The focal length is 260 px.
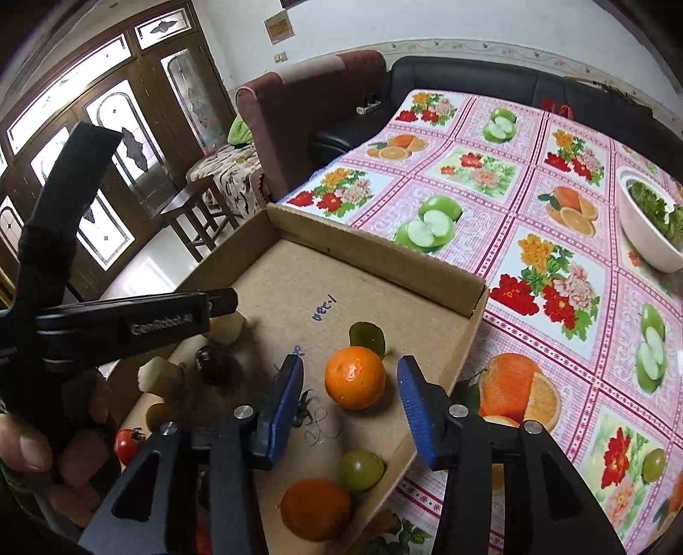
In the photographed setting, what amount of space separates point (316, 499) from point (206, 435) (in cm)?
6.2

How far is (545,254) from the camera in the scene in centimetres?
18.1

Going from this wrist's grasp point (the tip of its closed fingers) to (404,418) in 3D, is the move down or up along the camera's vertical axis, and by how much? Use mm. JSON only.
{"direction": "down", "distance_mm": 35}

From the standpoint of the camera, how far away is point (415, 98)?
13.81 inches

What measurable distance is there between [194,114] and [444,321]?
10.738 ft

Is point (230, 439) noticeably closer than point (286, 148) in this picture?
Yes

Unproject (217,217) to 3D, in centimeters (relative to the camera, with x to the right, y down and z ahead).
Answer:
(-101.2, -58.6, 179.1)

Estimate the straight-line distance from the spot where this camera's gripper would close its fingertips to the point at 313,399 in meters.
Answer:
0.04

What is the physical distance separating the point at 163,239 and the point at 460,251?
2.83 m

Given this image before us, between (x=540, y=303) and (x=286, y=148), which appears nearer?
(x=540, y=303)

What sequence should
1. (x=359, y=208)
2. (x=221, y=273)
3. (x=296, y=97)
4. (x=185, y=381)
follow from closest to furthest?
(x=185, y=381) → (x=221, y=273) → (x=359, y=208) → (x=296, y=97)

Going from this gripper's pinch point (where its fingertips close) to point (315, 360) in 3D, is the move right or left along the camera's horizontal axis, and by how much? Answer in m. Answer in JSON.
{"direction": "left", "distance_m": 0.023}

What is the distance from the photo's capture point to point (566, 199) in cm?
21.0

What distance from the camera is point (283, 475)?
0.12 metres

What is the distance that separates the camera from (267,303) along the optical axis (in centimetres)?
20.4

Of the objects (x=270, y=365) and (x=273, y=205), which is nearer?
(x=270, y=365)

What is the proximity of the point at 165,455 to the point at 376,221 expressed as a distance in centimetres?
24.1

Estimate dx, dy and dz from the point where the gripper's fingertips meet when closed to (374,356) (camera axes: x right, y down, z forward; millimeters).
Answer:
(12, -4, 5)

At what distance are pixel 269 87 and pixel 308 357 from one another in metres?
1.20

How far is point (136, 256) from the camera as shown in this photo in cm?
215.3

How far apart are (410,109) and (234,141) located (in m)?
2.24

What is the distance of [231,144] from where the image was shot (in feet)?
6.61

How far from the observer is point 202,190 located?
4.498ft

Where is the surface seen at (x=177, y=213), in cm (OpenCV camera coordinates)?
(-102.6, -48.5, 128.4)

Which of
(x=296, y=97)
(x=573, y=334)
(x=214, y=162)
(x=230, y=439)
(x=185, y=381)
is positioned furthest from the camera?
(x=214, y=162)

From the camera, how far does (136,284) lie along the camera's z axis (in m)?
1.82

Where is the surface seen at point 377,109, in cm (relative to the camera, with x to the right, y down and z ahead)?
(16.7, -105.4, 123.0)
